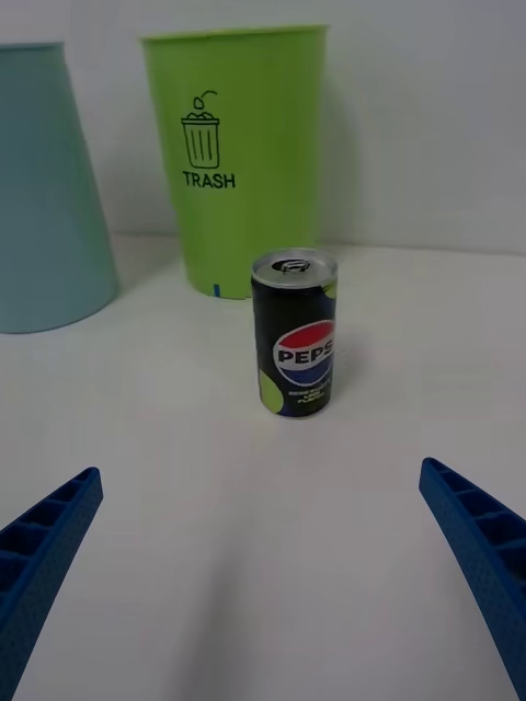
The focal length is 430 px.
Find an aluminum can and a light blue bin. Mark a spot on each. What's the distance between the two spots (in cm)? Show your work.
Aluminum can: at (293, 334), depth ≈ 25.6 cm
Light blue bin: at (45, 193), depth ≈ 35.4 cm
Difference in the image plane ≈ 23.2 cm
Depth difference = 35.4 - 25.6 = 9.8 cm
Distance = √(difference in the image plane² + depth difference²) = √(23.2² + 9.8²) = 25.2 cm
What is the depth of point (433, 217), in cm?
49.2
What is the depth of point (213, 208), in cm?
38.7
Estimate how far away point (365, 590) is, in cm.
20.2
